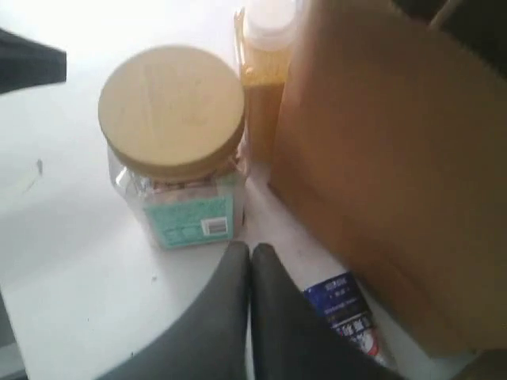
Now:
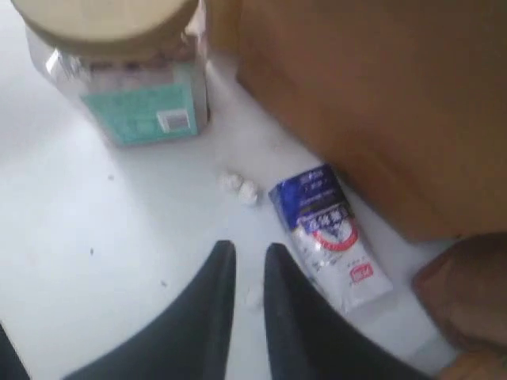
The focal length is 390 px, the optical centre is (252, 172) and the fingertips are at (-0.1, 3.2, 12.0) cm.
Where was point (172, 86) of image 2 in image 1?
[217, 199]
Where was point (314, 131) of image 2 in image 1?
[337, 240]
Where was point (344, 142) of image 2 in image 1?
[364, 253]
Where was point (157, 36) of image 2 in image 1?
[210, 161]
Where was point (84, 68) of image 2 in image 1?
[150, 185]
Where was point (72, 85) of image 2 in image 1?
[139, 198]
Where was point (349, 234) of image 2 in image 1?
[371, 346]
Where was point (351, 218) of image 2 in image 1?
[373, 329]
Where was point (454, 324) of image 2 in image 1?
out of view
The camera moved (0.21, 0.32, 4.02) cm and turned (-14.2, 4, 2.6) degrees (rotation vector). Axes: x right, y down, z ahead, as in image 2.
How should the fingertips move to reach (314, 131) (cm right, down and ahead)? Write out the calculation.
Match in image 1: (337, 240)
Lens distortion: small
Without the rotation = (337, 240) rotated by (14.2, -4, -2.6) degrees = (309, 139)
Disparity in y = 139 - 131 = 8 px, too small to triangulate
Depth by eye ~ 30.1 cm
Right of the camera = (x - centre x) * depth / focal length = (314 - 252) * 30.1 / 390 = 4.8 cm
Down from the camera = (y - centre y) * depth / focal length = (131 - 172) * 30.1 / 390 = -3.2 cm
From the fingertips = (right, down, depth) - fingertips = (4.8, -3.2, 30.1) - (-0.1, 3.2, 12.0) = (4.9, -6.4, 18.1) cm
Between the fingers? no
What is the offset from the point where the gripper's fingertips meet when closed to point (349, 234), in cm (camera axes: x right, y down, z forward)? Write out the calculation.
Match in image 1: (371, 346)
Lens distortion: small
Without the rotation = (371, 346) rotated by (14.2, -4, -2.6) degrees = (339, 233)
Disparity in x = 339 - 349 = -10 px
Pixels from centre = 339 - 252 = 87 px
Depth = (focal length * move right - pixels from centre * move ahead) / disparity = (390 * 0.21 - 87 * 4.02) / (-10) = (81.9 - 349.74) / (-10) = -267.84 / (-10) = 26.8 cm
Right of the camera = (x - centre x) * depth / focal length = (349 - 252) * 26.8 / 390 = 6.7 cm
Down from the camera = (y - centre y) * depth / focal length = (234 - 172) * 26.8 / 390 = 4.3 cm
From the fingertips = (right, down, depth) - fingertips = (6.7, 4.3, 26.8) - (-0.1, 3.2, 12.0) = (6.8, 1.1, 14.8) cm
Between the fingers? no
